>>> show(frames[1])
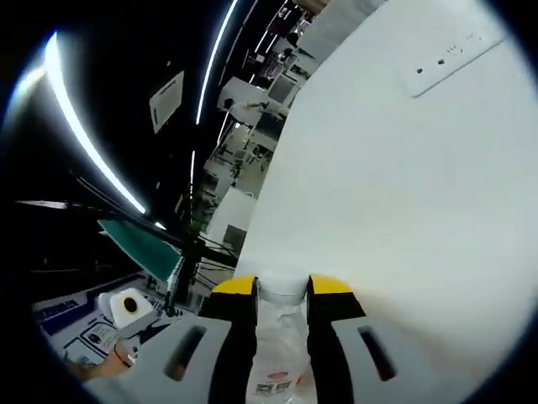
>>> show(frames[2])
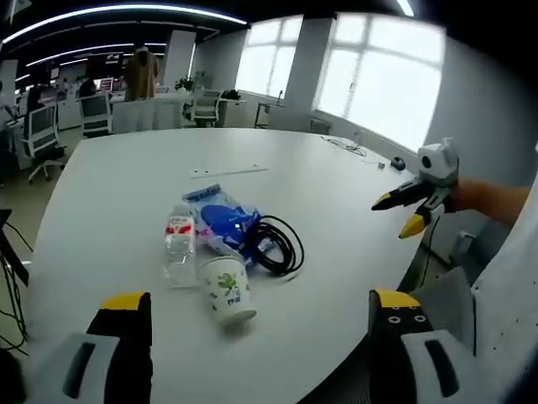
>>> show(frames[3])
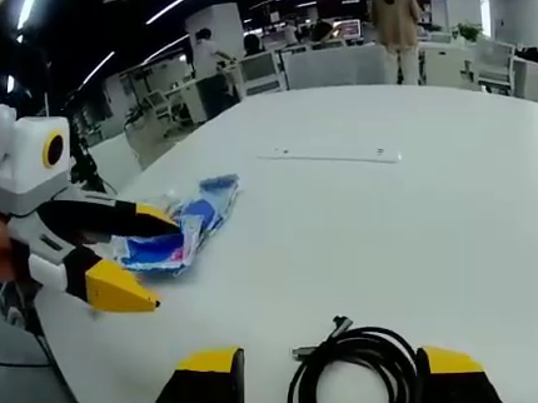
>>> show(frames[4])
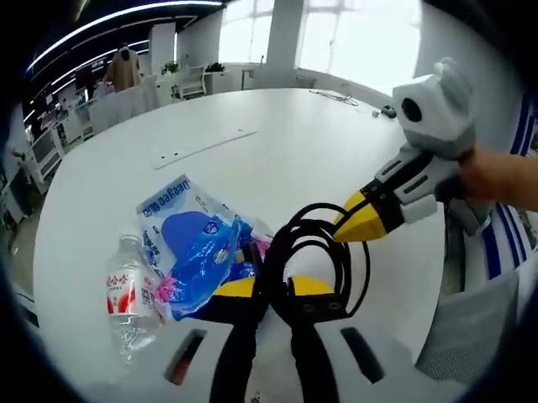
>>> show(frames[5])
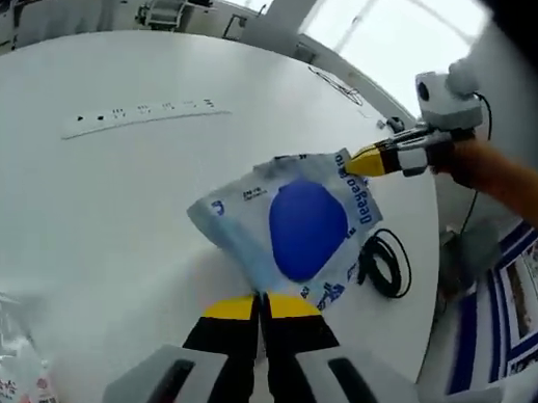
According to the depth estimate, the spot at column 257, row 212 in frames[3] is 0.415 m from the camera.
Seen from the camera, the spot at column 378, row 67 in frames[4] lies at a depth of 1.473 m.
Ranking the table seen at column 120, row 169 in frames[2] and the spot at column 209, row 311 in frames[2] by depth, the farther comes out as the table seen at column 120, row 169 in frames[2].
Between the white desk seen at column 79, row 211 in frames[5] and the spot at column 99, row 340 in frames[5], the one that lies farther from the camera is the white desk seen at column 79, row 211 in frames[5].
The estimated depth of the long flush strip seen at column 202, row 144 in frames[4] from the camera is 0.403 m.
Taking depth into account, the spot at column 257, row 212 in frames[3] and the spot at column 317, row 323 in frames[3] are 0.217 m apart.
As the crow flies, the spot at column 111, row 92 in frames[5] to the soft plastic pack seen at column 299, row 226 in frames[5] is 0.362 m.
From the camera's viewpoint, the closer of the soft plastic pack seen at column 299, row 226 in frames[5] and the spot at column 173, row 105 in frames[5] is the soft plastic pack seen at column 299, row 226 in frames[5].
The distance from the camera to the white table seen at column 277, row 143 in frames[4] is 0.443 m.
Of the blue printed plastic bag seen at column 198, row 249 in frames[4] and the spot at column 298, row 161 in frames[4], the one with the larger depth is the spot at column 298, row 161 in frames[4].
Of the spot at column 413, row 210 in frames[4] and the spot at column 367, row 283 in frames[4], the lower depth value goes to the spot at column 413, row 210 in frames[4].
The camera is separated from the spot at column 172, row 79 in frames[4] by 2.130 m.
